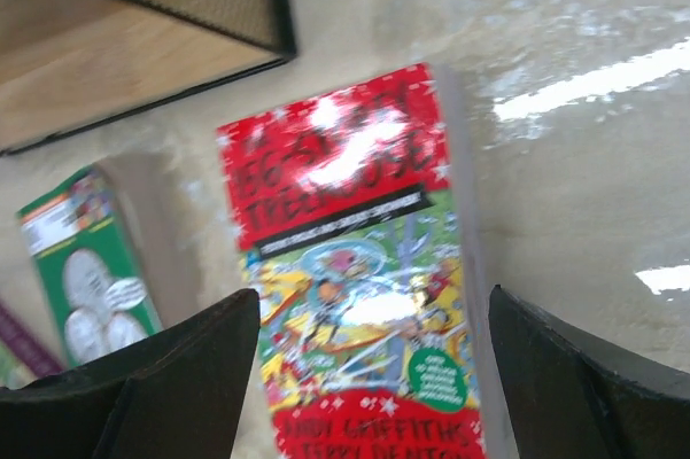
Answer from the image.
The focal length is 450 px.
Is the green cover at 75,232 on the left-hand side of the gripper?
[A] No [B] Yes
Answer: [B]
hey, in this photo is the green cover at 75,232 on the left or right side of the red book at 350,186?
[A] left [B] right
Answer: [A]
